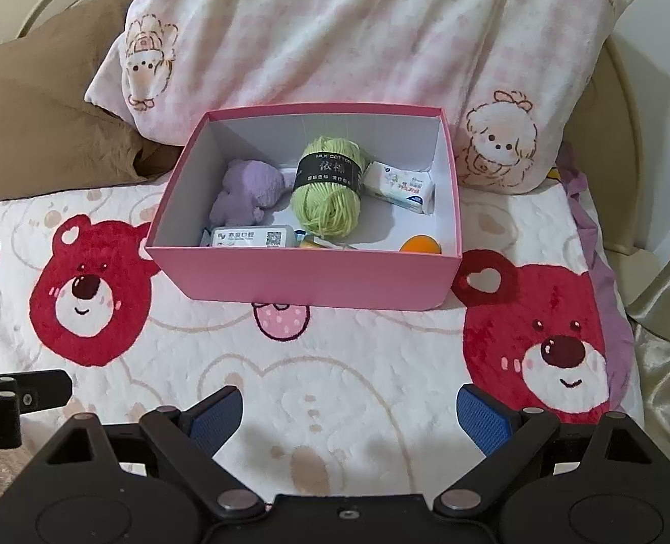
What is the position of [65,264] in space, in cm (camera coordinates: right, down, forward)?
(-38.2, -1.9, 43.5)

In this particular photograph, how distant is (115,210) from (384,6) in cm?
44.1

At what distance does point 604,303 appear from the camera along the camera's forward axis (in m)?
0.348

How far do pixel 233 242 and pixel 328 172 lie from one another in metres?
0.121

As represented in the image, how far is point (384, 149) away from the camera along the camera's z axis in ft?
1.441

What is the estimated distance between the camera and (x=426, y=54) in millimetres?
364

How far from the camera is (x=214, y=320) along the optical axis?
38.1 centimetres

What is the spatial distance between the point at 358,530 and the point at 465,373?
310 millimetres

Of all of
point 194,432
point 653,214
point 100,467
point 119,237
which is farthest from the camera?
point 653,214

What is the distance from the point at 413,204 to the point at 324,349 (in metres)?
0.195

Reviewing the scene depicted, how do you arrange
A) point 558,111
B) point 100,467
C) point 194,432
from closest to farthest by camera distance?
point 100,467 < point 194,432 < point 558,111

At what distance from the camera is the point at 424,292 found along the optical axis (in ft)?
1.108

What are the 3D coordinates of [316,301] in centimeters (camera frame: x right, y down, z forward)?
(-1.9, 2.9, 37.4)

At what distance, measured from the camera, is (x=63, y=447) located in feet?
0.201

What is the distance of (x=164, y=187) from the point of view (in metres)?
0.492

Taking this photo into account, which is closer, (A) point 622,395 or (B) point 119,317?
(A) point 622,395

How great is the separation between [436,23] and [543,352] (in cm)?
36.8

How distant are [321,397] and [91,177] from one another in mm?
480

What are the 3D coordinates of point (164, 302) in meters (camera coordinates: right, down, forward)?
(-0.194, 0.031, 0.397)

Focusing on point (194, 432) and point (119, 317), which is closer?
point (194, 432)

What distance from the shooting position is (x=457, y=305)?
0.367m

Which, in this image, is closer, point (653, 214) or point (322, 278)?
point (322, 278)

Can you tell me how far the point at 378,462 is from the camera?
29.0 centimetres
